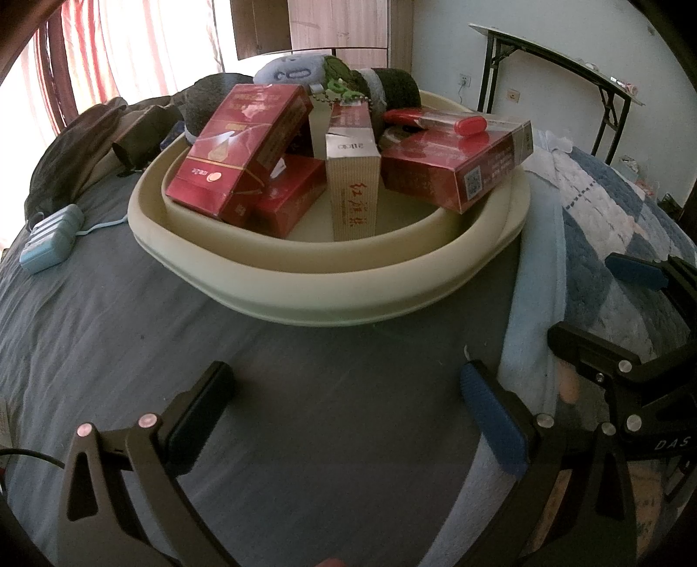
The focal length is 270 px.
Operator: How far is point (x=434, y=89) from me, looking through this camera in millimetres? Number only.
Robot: 1449
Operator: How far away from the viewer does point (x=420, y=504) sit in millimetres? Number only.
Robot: 79
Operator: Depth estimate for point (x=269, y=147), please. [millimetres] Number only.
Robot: 131
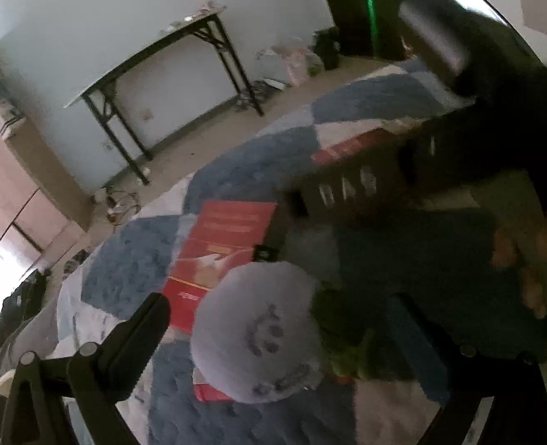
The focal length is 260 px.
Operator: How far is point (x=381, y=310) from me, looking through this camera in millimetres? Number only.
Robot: 116
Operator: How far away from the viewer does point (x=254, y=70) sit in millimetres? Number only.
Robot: 1695
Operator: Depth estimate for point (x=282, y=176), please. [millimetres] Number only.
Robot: 204
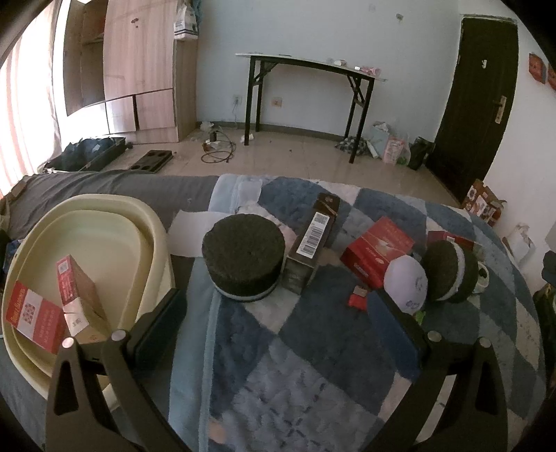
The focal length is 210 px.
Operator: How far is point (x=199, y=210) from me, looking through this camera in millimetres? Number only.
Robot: 262
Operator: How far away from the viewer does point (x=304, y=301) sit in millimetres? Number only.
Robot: 197
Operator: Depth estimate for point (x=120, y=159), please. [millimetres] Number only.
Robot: 1257
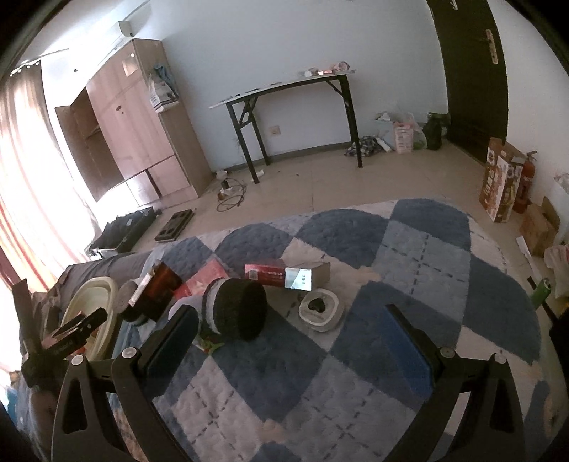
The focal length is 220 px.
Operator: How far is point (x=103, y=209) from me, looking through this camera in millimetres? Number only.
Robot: 1704
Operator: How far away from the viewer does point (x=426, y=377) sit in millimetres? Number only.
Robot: 54
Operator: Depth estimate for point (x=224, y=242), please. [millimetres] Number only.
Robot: 378
